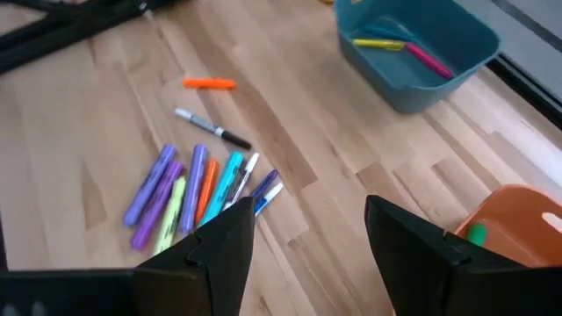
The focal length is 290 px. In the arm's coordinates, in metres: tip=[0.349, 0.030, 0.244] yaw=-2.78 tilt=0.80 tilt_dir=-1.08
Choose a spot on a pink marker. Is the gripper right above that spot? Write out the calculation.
Pink marker: at (431, 61)
Going straight down, the gripper lands at: (324, 263)
Error right in the image ≈ 0.180 m
Error up in the image ≈ 0.291 m
Image right, in the arm's axes = (cos(yaw), sin(yaw)) = (cos(-2.78), sin(-2.78)) = (-0.935, -0.354)
Image up, in the arm's axes = (-sin(yaw), cos(yaw)) = (0.354, -0.935)
Move = error right × image right + error up × image up = 0.180 × (-0.935, -0.354) + 0.291 × (0.354, -0.935) = (-0.065, -0.336) m
Goal = tip + move = (0.349, 0.030) + (-0.065, -0.336) = (0.284, -0.306) m
Distance to move = √((-0.065)² + (-0.336)²) = 0.342 m
Lined up (within 0.02 m)? 0.342 ≥ 0.02, so no
